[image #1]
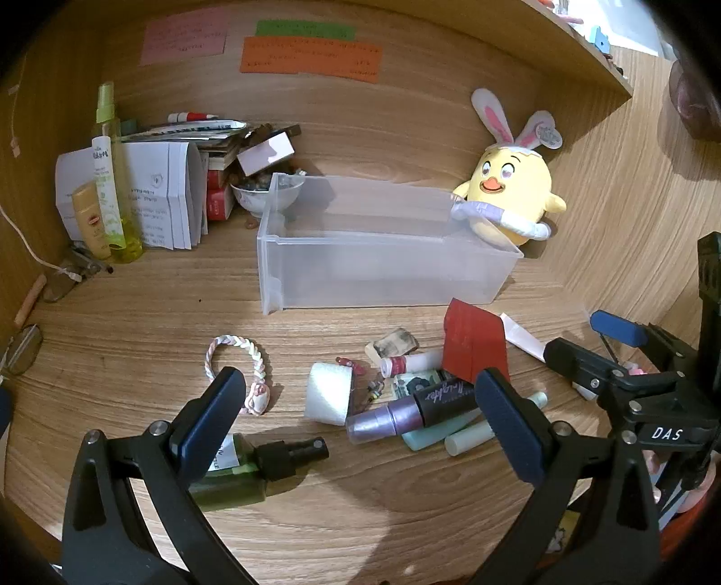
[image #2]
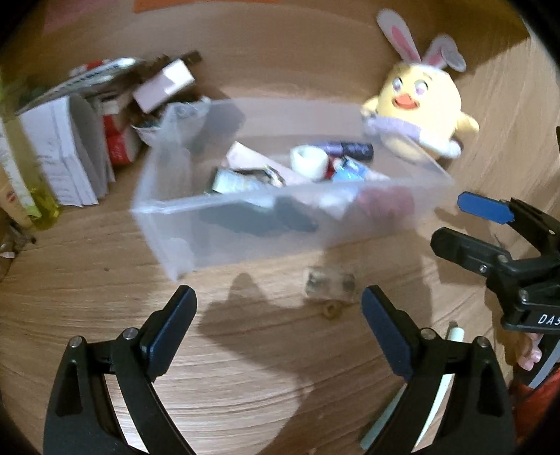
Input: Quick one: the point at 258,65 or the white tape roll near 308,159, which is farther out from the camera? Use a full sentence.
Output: Seen from the camera, of the white tape roll near 308,159 and the point at 258,65 the further one is the point at 258,65.
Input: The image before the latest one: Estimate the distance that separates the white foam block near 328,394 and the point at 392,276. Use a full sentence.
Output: A string stretched from the white foam block near 328,394 to the point at 392,276 would measure 12.6 cm.
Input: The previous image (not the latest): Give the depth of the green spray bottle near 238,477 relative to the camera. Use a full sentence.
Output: The green spray bottle near 238,477 is at a depth of 10.2 cm.
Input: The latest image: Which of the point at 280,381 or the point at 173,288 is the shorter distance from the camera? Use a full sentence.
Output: In the comparison between the point at 280,381 and the point at 173,288, the closer to the camera is the point at 280,381.
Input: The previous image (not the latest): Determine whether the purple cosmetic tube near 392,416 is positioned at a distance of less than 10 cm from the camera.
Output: no
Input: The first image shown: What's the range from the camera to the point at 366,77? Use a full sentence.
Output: Seen from the camera, the point at 366,77 lies at a depth of 33.0 cm.
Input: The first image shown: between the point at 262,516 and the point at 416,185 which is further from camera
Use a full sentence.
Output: Between the point at 262,516 and the point at 416,185, the object deeper in the scene is the point at 416,185.
